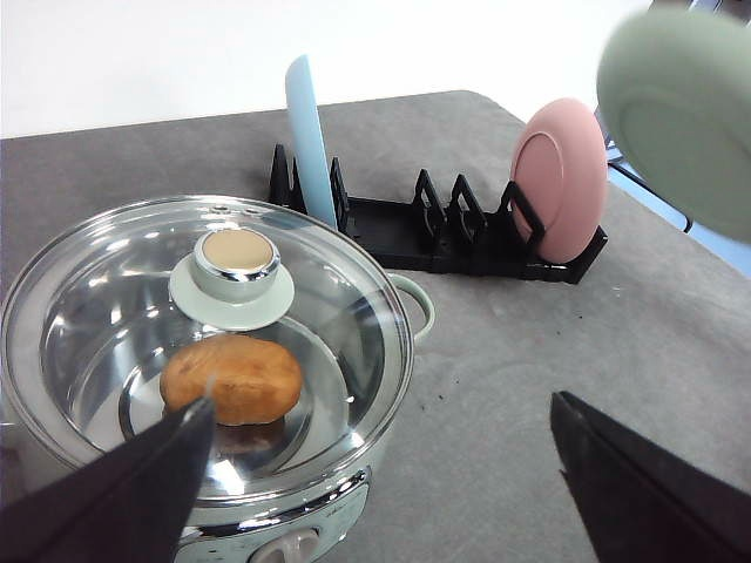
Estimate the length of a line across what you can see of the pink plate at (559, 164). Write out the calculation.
Physical span ≈ 19.0 cm
Opposite edges: (558, 100), (558, 262)
Span in the image = 262 - 100 = 162 px
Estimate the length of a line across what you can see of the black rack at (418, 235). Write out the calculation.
Physical span ≈ 10.7 cm
Opposite edges: (459, 272), (471, 189)
Span in the image = √((471 - 459)² + (272 - 189)²) = 84 px
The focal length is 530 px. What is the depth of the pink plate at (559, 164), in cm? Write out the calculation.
Distance = focal length × physical span / span in the image = 530 × 19.0 / 162 = 62.2 cm
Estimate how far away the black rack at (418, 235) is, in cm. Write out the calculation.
Distance = focal length × physical span / span in the image = 530 × 10.7 / 84 = 67.5 cm
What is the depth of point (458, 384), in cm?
53.3
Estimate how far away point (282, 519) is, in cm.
27.5
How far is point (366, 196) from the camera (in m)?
0.736
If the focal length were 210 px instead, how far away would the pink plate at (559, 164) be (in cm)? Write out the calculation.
Distance = focal length × physical span / span in the image = 210 × 19.0 / 162 = 24.6 cm
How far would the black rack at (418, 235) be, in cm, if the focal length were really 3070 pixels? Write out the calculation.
Distance = focal length × physical span / span in the image = 3070 × 10.7 / 84 = 391.1 cm
